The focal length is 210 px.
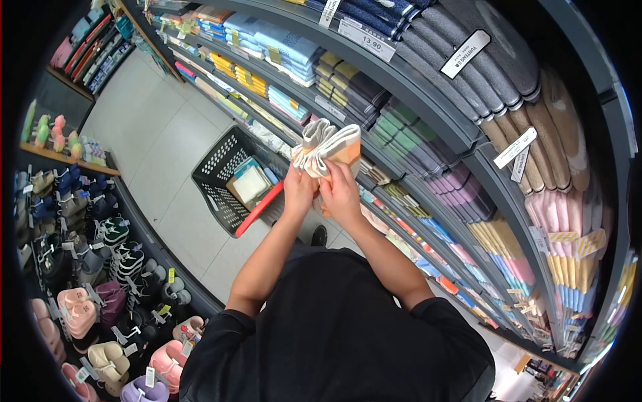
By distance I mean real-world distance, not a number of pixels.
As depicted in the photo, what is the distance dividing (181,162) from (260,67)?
6.520 feet

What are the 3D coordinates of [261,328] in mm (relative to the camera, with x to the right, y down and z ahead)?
(-95, 171, 239)

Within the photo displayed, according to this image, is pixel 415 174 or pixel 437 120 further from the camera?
pixel 415 174

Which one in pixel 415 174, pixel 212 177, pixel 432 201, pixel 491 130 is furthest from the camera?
pixel 212 177

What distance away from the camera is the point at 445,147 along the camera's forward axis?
1.125 feet

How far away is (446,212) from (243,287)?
1.928 ft

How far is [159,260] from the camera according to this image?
50.36 inches

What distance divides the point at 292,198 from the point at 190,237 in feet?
5.180

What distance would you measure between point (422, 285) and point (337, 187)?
0.917 ft

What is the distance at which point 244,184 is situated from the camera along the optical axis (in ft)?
4.231

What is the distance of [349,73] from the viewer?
1.256 ft

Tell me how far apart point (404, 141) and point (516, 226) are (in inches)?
12.28

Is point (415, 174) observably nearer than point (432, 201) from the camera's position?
Yes

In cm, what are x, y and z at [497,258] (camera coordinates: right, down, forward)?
(60.4, 18.8, 53.4)

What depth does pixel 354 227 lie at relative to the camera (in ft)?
1.331

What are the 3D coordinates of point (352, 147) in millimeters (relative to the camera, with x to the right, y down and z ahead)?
(54, -137, 469)

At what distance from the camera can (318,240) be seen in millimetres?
1477

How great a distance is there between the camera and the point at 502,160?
0.229m

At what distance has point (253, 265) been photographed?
1.259 feet

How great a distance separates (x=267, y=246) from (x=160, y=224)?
185.7 centimetres

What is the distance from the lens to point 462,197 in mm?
452

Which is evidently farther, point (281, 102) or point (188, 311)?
point (188, 311)

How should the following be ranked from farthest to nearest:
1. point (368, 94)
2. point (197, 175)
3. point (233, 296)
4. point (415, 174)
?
point (197, 175) → point (415, 174) → point (368, 94) → point (233, 296)
